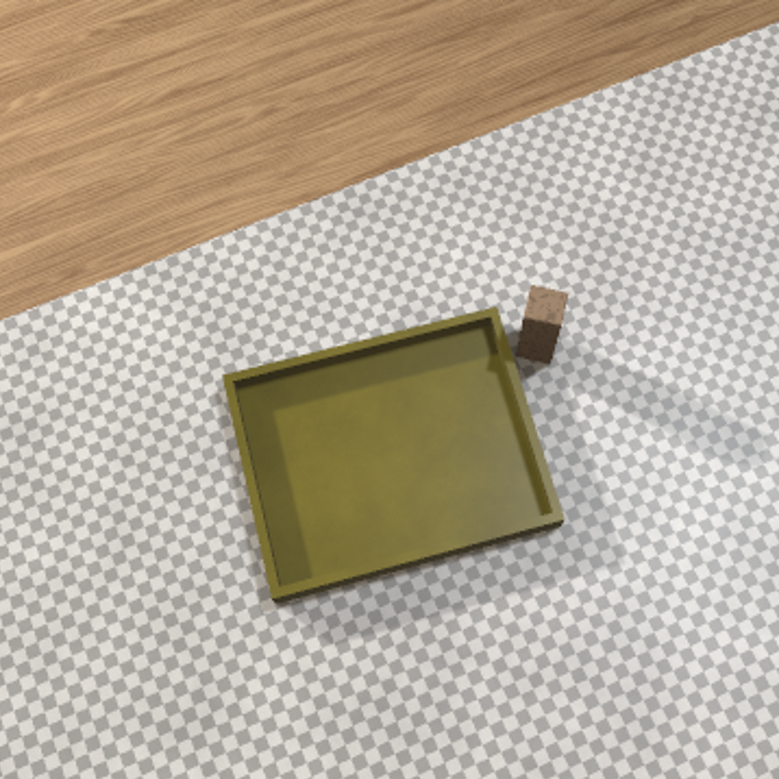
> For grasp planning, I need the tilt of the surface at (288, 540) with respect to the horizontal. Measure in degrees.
0°.
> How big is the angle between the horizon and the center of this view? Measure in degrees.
70°.
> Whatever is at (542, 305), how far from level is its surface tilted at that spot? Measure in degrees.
0°.
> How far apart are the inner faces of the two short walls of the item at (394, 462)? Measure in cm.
18 centimetres.
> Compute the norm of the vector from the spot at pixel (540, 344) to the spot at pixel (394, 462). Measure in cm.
13 centimetres.
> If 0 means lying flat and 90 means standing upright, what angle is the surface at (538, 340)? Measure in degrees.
90°.
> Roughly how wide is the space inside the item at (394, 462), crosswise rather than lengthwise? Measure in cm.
14 centimetres.
